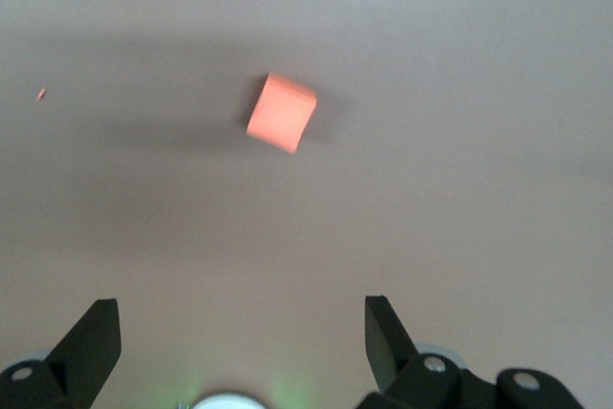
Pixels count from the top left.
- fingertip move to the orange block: Right: 2.7 centimeters / up: 6.7 centimeters / forward: 31.7 centimeters
